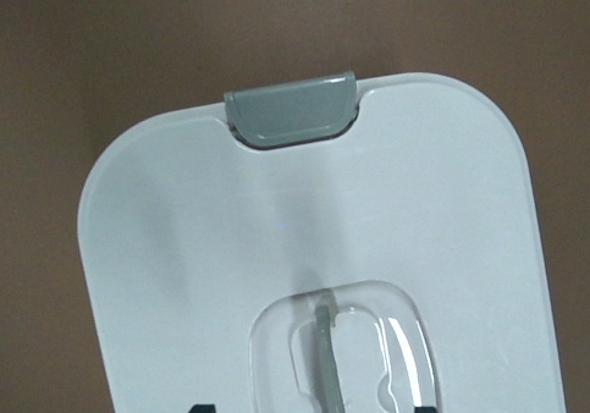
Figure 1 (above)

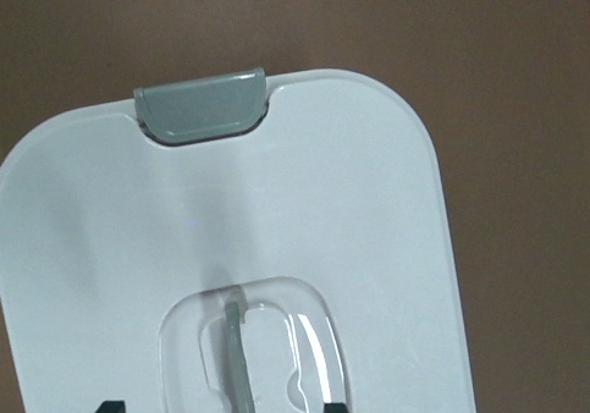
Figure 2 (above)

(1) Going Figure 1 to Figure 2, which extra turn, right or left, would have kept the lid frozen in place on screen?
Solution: left
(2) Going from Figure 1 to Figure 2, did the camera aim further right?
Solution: yes
